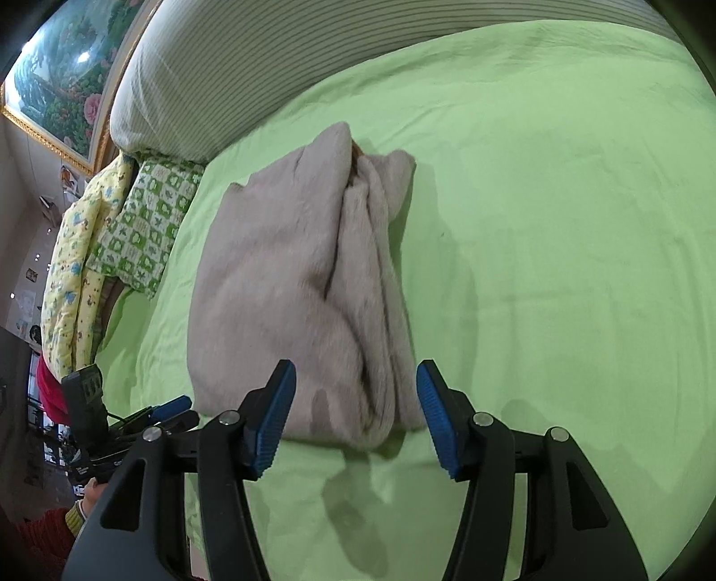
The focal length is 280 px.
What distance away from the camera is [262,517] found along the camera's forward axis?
0.18m

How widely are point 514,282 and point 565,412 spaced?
0.09 meters

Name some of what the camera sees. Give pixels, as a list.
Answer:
- striped pillow (215, 76)

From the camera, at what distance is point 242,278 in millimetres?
224

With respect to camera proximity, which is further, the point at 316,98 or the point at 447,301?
the point at 316,98

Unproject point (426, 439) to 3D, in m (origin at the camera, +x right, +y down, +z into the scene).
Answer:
(0.047, 0.094, 0.157)

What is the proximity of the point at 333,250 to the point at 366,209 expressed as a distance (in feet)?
0.13

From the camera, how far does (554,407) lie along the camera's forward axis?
0.389ft

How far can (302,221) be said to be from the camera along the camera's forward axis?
0.21m

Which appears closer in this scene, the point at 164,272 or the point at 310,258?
the point at 310,258

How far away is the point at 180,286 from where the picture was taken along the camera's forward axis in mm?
414

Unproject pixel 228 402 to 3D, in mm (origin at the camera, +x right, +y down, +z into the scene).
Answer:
(-102, 87, 194)

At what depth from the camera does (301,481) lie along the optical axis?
18.6cm

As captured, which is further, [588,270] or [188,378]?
[188,378]

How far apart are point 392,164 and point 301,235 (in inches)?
4.03

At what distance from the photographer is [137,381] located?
395mm

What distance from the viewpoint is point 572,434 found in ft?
0.35

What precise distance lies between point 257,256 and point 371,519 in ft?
0.76
